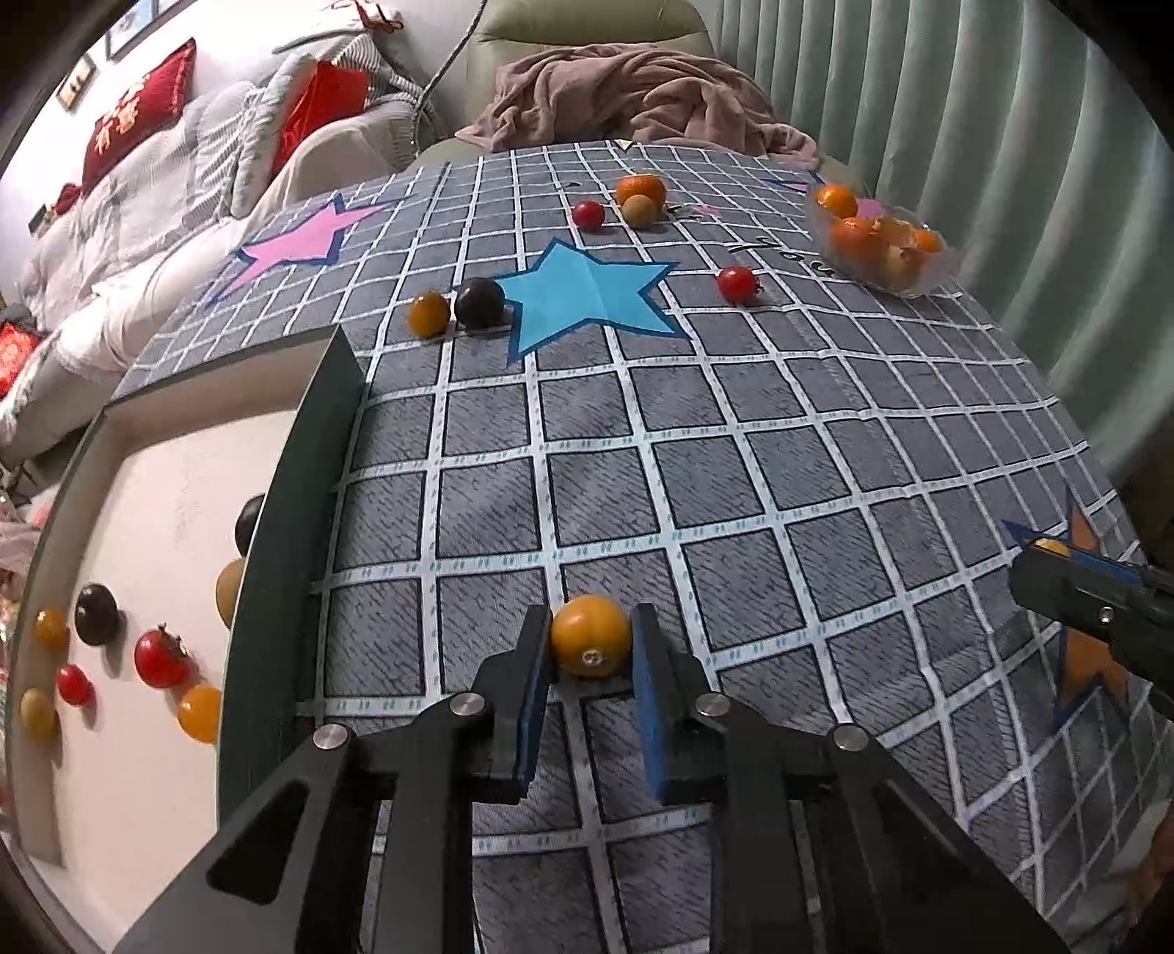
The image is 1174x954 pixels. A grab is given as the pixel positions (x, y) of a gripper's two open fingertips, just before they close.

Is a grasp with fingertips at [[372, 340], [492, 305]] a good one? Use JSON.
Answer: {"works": false, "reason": "blocked"}

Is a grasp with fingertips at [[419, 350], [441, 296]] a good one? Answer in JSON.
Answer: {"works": true}

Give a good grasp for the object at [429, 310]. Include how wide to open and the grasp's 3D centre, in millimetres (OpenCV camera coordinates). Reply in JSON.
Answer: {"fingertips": [[411, 349], [448, 296]], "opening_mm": 48, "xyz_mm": [-82, -92, 208]}

